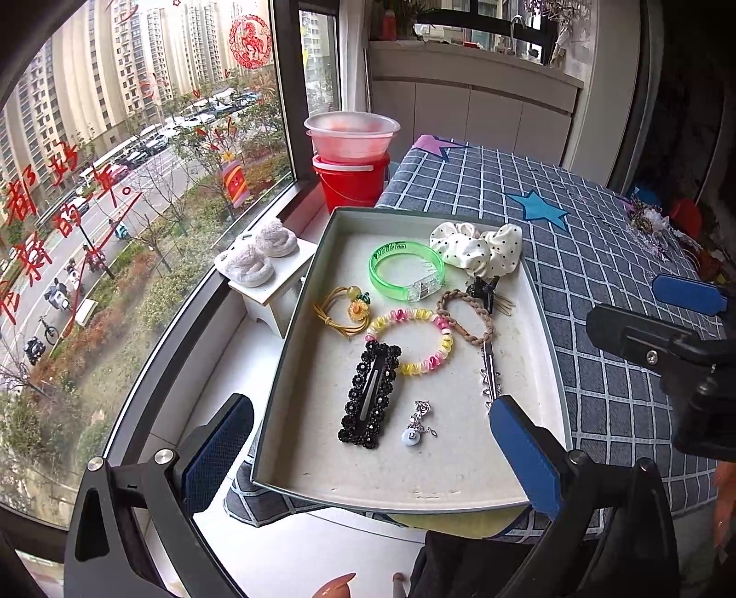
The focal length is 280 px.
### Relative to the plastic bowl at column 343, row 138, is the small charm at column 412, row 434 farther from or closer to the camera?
closer

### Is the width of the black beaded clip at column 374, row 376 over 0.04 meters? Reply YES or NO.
NO

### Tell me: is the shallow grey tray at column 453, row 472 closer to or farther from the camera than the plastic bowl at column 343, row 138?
closer

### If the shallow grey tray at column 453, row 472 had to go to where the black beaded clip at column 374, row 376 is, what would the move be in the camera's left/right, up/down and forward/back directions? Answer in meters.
0.056 meters to the left / 0.065 meters up / 0.033 meters forward

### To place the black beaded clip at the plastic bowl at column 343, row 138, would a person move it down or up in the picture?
up

